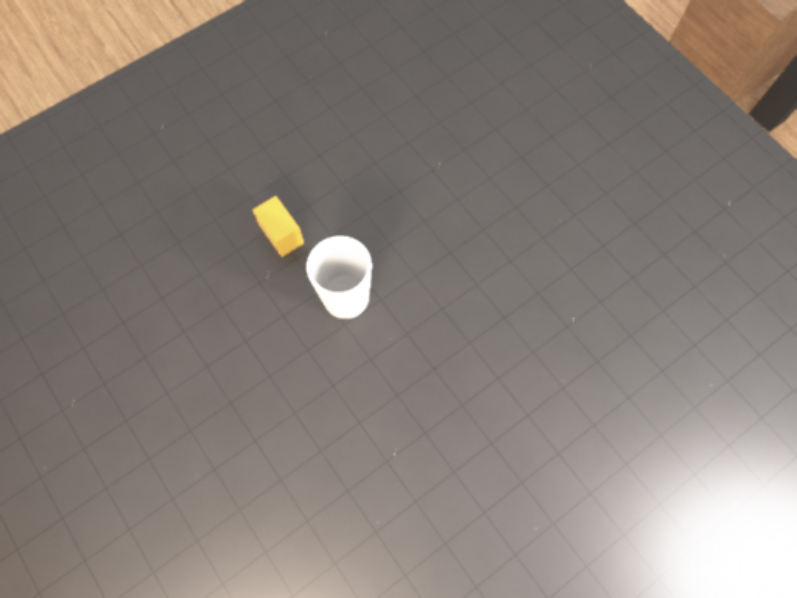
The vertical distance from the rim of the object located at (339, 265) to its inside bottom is 8 centimeters.
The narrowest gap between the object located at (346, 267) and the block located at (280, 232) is 5 centimeters.
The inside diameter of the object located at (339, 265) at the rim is 6 centimeters.
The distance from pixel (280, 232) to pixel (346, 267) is 8 centimeters.
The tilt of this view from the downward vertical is 20°.
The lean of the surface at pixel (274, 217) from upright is 90°.
